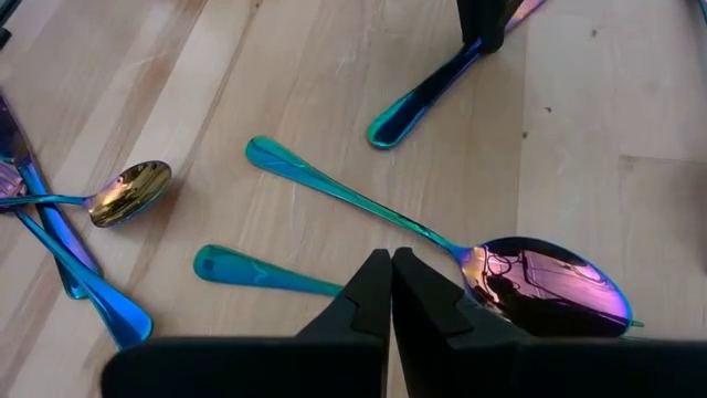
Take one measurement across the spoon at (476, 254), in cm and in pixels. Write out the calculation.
True size ≈ 20.3 cm
Opposite edges: (249, 141), (625, 329)
Size in pixels = sqrt((625 - 249)^2 + (329 - 141)^2) = 420 px
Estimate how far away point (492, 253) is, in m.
0.16
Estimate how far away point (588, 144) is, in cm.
18.1
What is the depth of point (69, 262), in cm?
19.8
